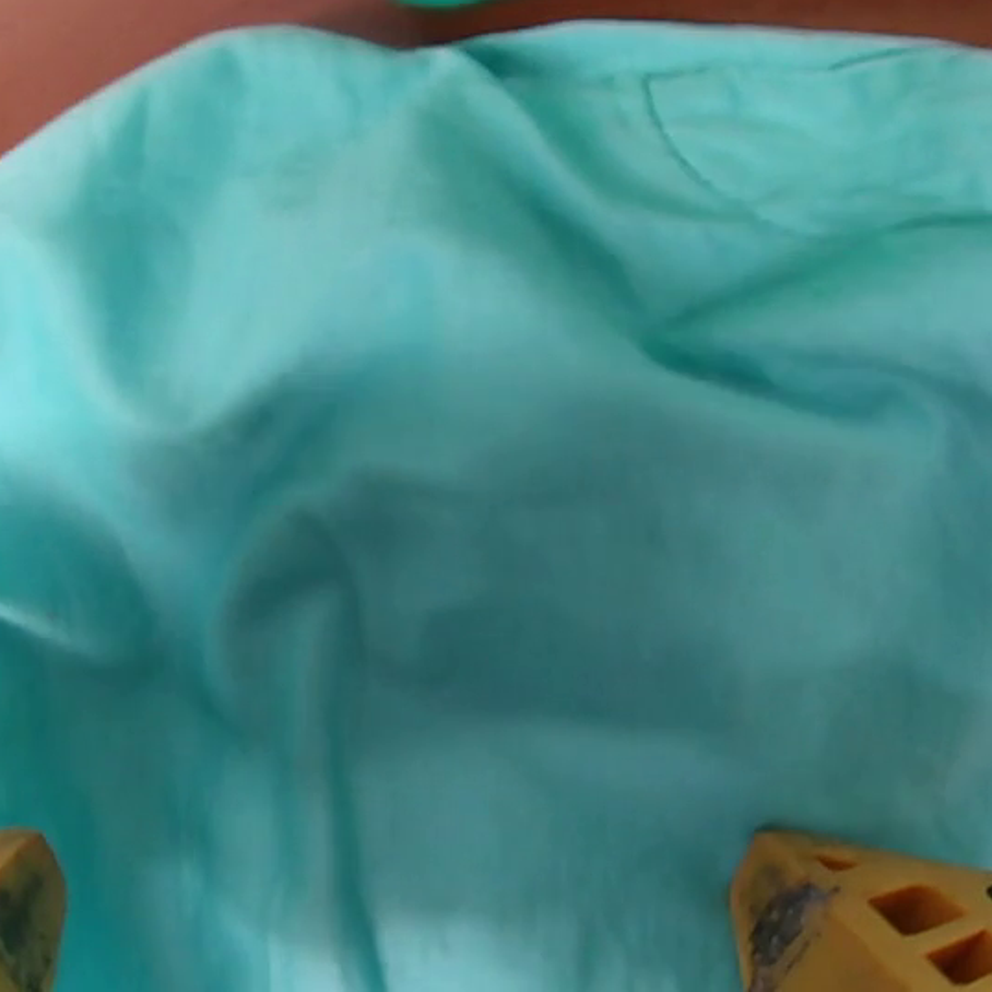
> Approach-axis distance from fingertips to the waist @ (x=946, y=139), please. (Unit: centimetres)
Approximately 3.9 centimetres
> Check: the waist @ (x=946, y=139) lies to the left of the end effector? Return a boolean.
False
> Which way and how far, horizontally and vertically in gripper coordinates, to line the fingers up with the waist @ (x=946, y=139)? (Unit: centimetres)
7.5 centimetres to the right / 9.2 centimetres up
